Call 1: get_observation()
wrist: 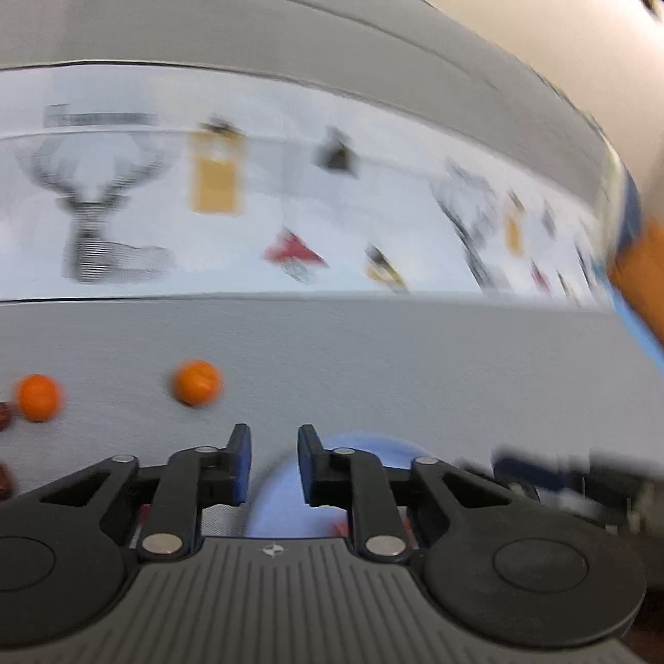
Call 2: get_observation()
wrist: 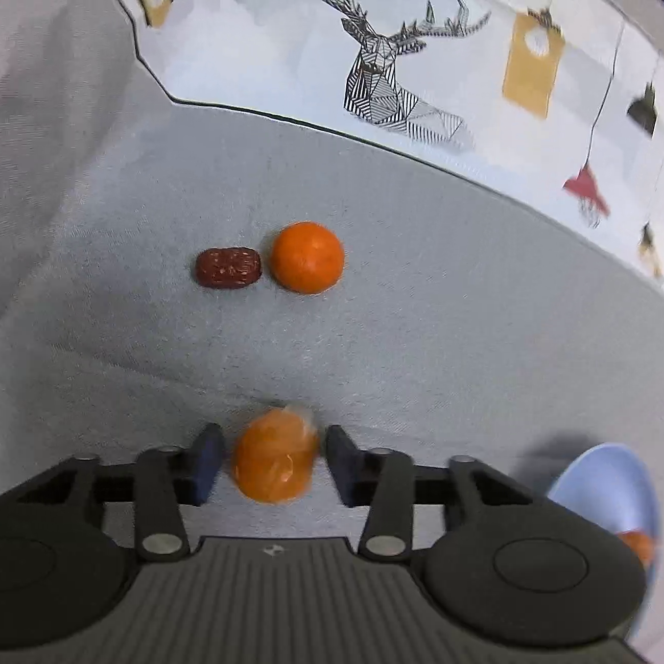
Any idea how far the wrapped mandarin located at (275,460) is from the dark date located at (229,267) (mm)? roughly 97 millimetres
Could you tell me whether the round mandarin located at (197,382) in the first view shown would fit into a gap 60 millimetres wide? yep
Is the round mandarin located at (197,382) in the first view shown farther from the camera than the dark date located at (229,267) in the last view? yep
